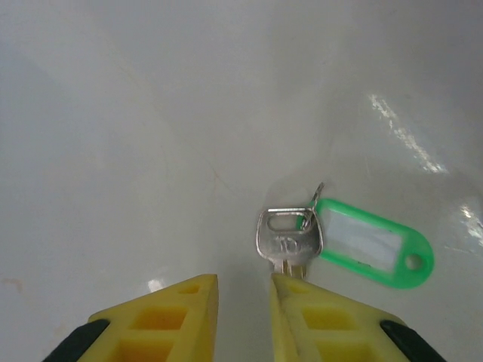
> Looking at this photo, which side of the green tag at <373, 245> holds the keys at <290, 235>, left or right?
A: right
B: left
B
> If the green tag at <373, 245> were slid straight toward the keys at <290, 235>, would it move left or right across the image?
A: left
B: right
A
